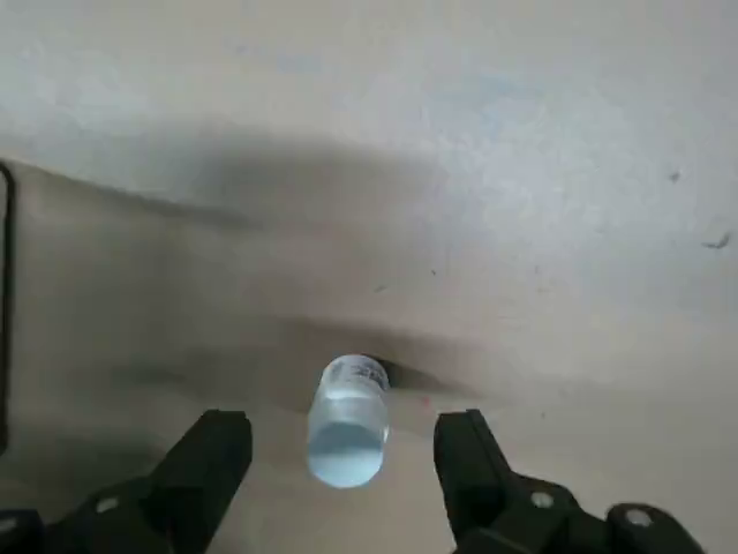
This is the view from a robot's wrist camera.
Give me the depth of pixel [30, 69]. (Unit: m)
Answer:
0.190 metres
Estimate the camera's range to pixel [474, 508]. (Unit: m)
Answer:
0.100 metres
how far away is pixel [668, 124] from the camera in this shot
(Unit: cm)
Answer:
18.6 centimetres
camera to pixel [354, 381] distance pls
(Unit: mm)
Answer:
186 millimetres
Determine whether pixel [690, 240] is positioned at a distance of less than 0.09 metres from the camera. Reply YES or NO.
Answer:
NO
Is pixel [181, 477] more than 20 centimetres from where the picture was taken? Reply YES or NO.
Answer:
NO
